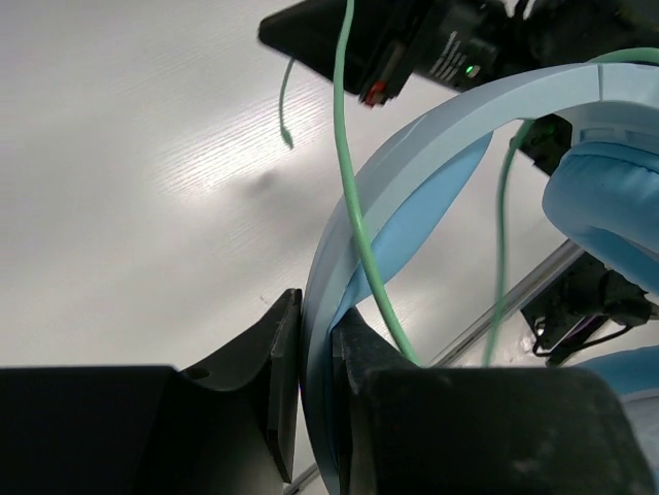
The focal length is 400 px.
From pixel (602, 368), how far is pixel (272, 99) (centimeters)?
43.0
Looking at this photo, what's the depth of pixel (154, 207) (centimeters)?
42.9
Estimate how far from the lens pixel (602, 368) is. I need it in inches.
6.9
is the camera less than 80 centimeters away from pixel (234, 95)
Yep
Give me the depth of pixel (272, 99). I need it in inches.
18.9
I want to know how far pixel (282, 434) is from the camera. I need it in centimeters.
8.8
